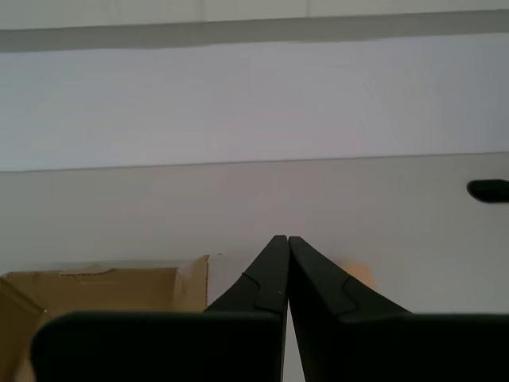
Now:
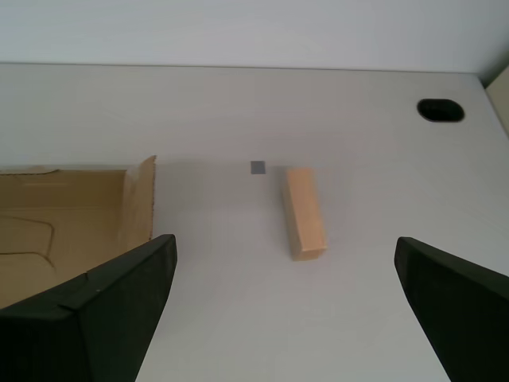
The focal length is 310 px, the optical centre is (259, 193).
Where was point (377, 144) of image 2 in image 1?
[431, 230]
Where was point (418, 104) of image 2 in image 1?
[468, 186]
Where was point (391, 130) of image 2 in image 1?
[444, 215]
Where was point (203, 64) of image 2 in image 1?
[247, 161]
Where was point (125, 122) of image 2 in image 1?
[175, 218]
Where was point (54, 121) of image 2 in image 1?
[112, 219]
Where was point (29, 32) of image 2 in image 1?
[101, 145]
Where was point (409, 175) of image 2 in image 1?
[474, 263]
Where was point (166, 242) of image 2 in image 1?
on the gripper
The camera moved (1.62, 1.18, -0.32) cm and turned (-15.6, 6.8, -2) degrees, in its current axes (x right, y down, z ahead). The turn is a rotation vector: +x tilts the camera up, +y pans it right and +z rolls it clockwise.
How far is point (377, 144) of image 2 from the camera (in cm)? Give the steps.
In image 1: (431, 230)
Lens distortion: small
With the camera's turn undone = (431, 230) rotated by (15.6, -6.8, 2) degrees = (386, 150)
Disparity in x = 386 - 377 = 9 px, too small to triangulate
Depth ≈ 56.4 cm
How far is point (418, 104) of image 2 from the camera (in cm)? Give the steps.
In image 1: (468, 186)
Lens distortion: small
With the camera's turn undone = (468, 186) rotated by (15.6, -6.8, 2) degrees = (427, 109)
Disparity in x = 427 - 418 = 9 px, too small to triangulate
Depth ≈ 61.7 cm
